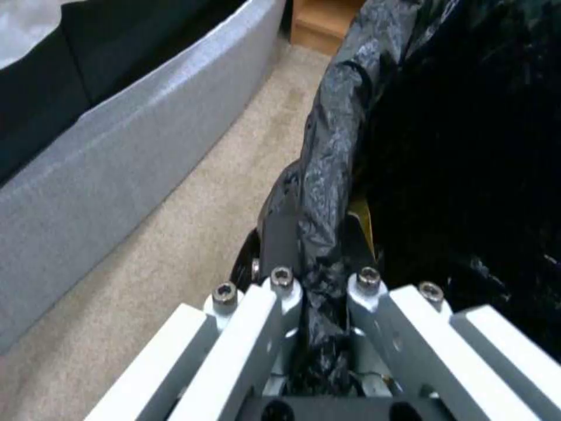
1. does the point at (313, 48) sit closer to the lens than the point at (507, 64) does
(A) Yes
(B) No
(B) No
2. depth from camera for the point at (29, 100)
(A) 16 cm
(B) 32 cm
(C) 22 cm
(B) 32 cm
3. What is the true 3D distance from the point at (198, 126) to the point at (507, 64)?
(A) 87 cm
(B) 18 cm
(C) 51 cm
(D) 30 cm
(C) 51 cm
